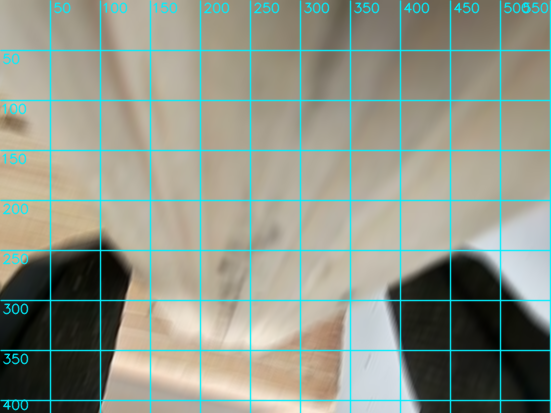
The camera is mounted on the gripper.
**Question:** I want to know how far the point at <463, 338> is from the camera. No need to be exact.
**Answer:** 7 centimeters

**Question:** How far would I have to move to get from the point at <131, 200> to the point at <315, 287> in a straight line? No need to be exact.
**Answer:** 4 centimeters

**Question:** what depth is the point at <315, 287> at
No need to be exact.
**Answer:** 7 centimeters

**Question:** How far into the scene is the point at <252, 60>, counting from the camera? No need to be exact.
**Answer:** 4 centimeters

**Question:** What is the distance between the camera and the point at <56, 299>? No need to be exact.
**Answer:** 6 centimeters

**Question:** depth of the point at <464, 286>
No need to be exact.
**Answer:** 7 centimeters

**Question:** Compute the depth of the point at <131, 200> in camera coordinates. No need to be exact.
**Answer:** 6 centimeters

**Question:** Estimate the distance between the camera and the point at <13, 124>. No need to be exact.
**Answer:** 18 centimeters

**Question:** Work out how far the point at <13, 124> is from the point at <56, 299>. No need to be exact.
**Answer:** 16 centimeters

